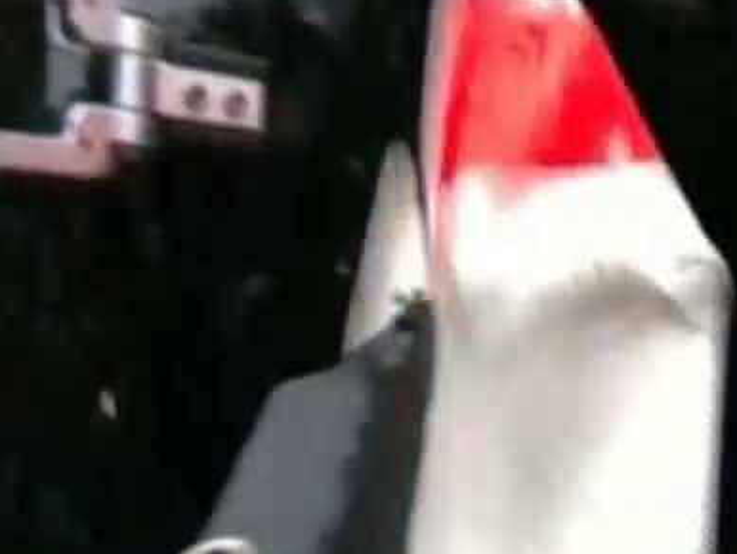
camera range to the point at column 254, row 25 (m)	0.283
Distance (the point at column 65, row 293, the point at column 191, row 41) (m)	0.061
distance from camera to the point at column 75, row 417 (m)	0.269
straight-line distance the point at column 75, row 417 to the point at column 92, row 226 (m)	0.039
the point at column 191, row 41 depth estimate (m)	0.278
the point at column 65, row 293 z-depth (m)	0.268
